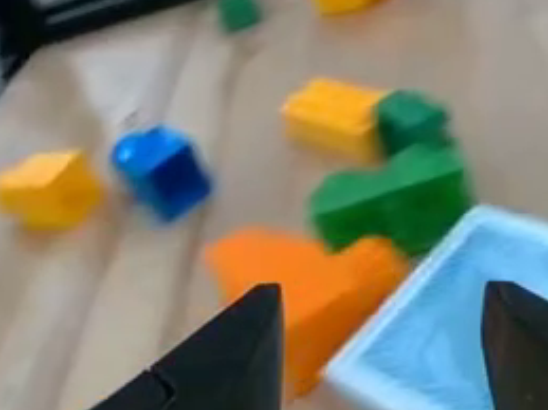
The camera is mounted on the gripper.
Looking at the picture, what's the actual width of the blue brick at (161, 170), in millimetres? Best guess: 42 millimetres.
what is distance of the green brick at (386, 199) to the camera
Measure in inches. Looks like 10.4 inches.
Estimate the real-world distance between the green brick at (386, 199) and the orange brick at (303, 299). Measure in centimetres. My estimate is 5.5 centimetres.
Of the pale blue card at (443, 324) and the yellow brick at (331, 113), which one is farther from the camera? The yellow brick is the more distant one.
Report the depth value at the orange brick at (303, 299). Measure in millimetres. It's roughly 232 millimetres from the lens.
